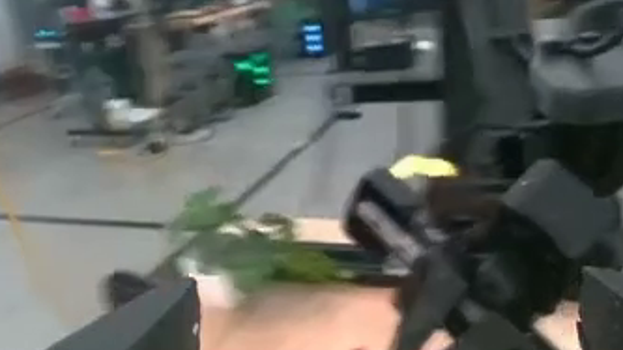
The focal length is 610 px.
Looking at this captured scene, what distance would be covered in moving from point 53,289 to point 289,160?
1.779 m

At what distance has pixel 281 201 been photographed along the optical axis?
133.76 inches

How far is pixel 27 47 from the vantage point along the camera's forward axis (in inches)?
222.23

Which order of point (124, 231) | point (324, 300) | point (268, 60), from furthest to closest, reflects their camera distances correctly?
point (268, 60) > point (124, 231) > point (324, 300)

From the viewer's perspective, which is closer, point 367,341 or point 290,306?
point 367,341

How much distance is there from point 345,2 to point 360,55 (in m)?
0.119

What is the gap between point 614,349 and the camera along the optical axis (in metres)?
0.091

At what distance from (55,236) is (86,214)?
0.917 ft

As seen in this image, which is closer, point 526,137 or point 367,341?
point 526,137

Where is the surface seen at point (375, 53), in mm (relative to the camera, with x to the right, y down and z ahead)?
(133, -252, 1258)

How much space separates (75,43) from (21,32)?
118.2 cm

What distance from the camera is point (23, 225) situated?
11.749 ft

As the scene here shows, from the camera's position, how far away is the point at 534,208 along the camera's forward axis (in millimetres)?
278

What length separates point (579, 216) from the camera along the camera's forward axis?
0.897 ft

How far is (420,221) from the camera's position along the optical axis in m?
0.336

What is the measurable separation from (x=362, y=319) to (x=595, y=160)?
0.402 m

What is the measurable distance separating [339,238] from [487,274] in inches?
21.77

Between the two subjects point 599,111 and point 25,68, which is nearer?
point 599,111

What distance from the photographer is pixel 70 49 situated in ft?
15.761

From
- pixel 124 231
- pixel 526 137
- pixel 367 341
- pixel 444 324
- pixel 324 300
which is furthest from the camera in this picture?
pixel 124 231

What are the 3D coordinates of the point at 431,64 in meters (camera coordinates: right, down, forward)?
(0.241, -0.221, 1.213)

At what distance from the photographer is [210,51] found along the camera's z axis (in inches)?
211.72

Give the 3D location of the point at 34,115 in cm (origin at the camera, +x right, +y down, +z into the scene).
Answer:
(-274.4, -59.3, 607.9)
